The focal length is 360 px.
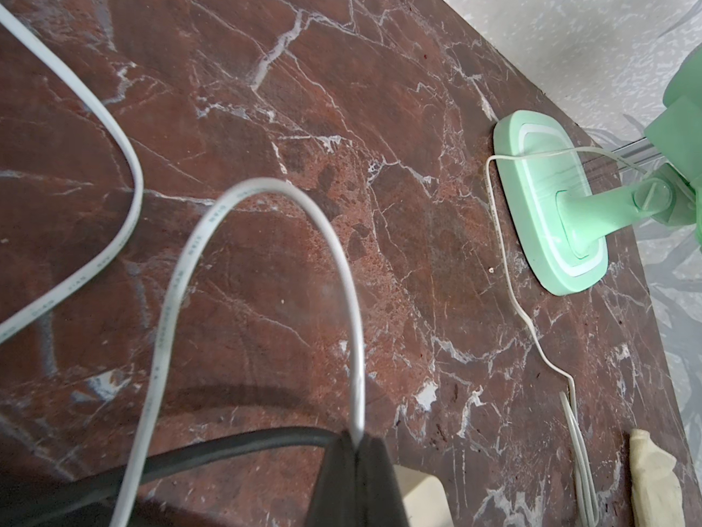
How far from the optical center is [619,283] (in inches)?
20.13

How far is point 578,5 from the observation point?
16.79 inches

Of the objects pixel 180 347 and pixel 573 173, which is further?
pixel 573 173

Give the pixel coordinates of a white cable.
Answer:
[188,266]

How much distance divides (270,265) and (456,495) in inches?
6.93

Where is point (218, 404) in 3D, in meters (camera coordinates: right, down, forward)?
(-0.056, 0.056, 0.157)

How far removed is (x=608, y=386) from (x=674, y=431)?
217 mm

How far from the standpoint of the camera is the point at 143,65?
16.9cm

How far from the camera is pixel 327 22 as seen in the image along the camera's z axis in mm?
256

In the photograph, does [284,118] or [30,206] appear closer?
[30,206]

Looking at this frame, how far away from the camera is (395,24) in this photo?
31.1 centimetres

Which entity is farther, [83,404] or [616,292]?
[616,292]

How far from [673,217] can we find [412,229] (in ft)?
0.859

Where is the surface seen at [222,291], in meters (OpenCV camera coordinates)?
(-0.059, 0.012, 0.169)

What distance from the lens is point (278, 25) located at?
226 millimetres

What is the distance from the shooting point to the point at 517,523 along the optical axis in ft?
0.849

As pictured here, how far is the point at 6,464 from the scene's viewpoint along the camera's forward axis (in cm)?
11.6

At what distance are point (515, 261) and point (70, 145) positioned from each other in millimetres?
336
